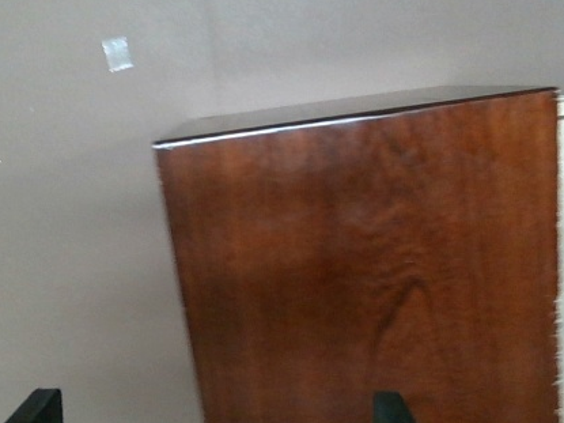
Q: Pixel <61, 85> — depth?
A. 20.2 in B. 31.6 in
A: A.
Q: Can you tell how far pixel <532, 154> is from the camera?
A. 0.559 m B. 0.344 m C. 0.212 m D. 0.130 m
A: B.
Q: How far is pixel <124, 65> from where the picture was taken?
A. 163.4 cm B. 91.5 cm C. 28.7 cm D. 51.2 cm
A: D.
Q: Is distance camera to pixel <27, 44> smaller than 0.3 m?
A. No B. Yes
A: A.
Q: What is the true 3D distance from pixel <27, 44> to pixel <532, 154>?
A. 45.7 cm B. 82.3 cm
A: A.
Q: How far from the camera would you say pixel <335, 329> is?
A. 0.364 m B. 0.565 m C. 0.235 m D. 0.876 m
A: A.
